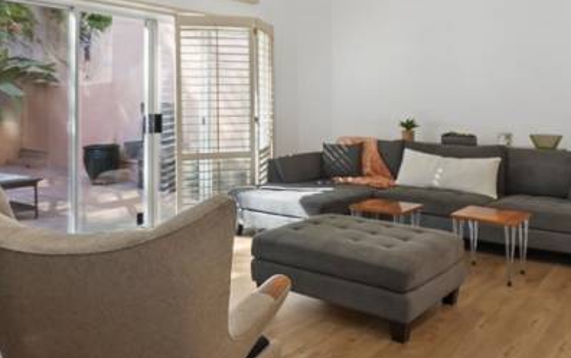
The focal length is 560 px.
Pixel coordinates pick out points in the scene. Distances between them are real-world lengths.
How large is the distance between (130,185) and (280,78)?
2.21 m

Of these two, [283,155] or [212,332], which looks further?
[283,155]

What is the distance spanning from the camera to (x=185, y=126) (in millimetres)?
5095

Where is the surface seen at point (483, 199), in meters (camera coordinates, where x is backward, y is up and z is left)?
(-4.76, -0.16, -1.62)

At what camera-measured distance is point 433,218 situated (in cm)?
484

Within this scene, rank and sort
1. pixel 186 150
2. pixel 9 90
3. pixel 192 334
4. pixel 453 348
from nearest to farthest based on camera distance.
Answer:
pixel 192 334, pixel 453 348, pixel 9 90, pixel 186 150

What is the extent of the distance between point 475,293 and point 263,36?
329 cm

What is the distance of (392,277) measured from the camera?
2.85 meters

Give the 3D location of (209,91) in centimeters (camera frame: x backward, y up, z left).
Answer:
(-520, 83, 72)

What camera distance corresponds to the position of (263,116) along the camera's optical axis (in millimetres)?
5776

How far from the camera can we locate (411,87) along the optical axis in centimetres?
608

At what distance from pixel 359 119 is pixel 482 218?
2858mm

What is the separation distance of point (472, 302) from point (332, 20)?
4.15 meters

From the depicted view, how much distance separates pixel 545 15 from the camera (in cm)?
522

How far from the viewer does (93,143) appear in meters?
4.73

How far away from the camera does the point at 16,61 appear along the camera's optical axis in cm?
417

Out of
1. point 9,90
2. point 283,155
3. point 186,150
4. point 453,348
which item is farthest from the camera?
point 283,155

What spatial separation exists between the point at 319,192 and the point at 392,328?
2077 mm

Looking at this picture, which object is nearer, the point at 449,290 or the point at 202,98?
the point at 449,290

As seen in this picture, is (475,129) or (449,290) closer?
(449,290)

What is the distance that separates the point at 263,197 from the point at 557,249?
2.35m

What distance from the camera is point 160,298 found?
4.37ft

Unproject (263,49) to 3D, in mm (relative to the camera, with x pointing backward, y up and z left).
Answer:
(-5684, 1344, 239)
